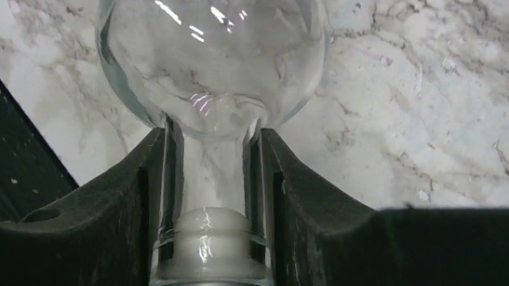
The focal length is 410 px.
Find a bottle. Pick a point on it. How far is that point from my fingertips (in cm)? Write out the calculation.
Where the fingertips would meet: pixel (217, 138), depth ≈ 14.9 cm
Bottle: pixel (211, 32), depth ≈ 13.7 cm
Ahead = object depth − fingertip depth = 13.7 − 14.9 = -1.2 cm
Right of the fingertips ≈ -0.2 cm
Down from the fingertips ≈ -3.7 cm
Total distance = √(ahead² + right² + down²) = √((-1.2)² + (-0.2)² + (-3.7)²) = 3.9 cm
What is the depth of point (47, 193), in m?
0.274
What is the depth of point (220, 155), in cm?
12.8
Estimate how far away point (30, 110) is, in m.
0.289
